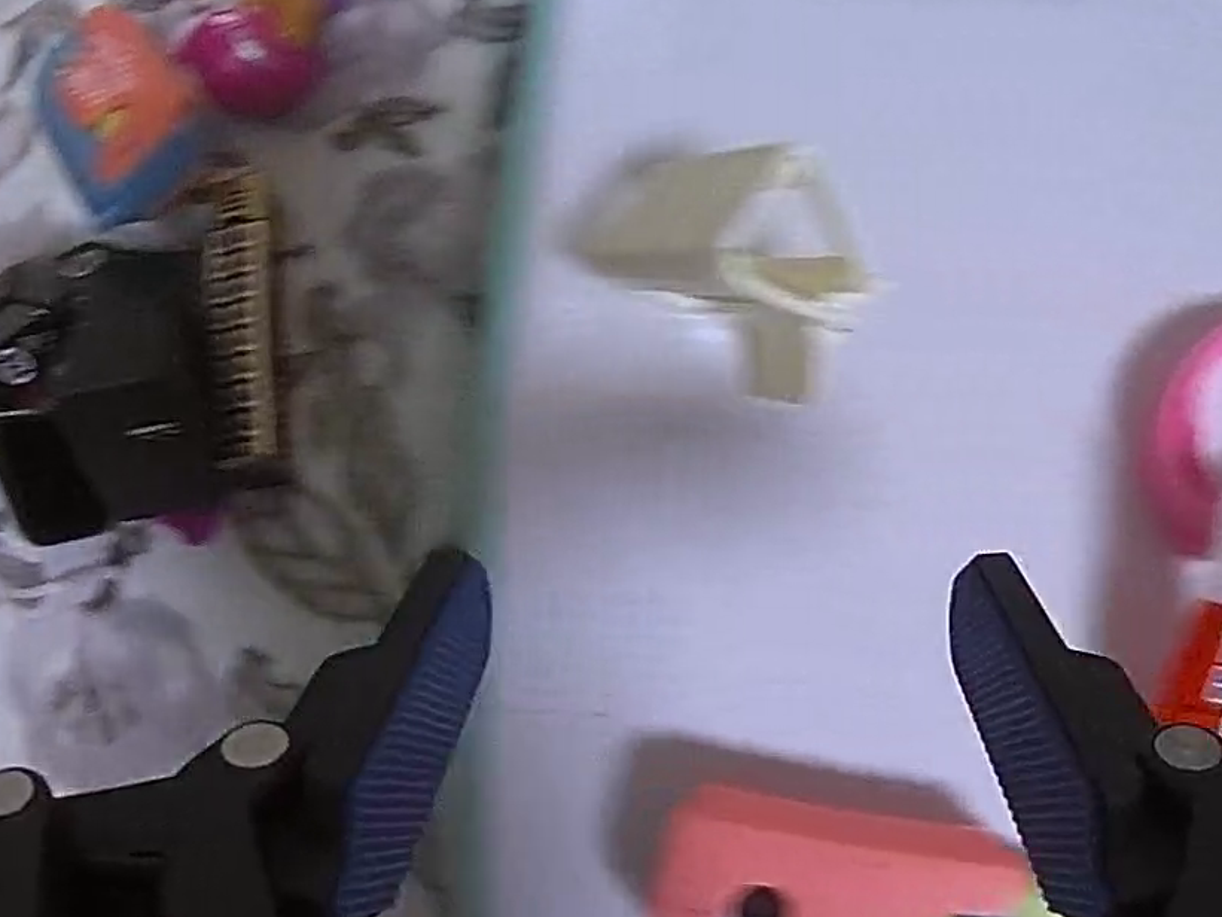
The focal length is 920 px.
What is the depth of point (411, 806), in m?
0.080
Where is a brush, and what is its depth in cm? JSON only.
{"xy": [240, 316], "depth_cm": 20.1}
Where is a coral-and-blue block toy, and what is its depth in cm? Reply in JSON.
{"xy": [828, 899], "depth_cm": 14.4}
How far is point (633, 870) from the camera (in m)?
0.166
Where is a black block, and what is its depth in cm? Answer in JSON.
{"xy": [131, 420], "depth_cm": 16.7}
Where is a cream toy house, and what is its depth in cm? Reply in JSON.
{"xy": [740, 228], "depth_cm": 15.9}
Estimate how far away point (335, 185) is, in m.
0.237
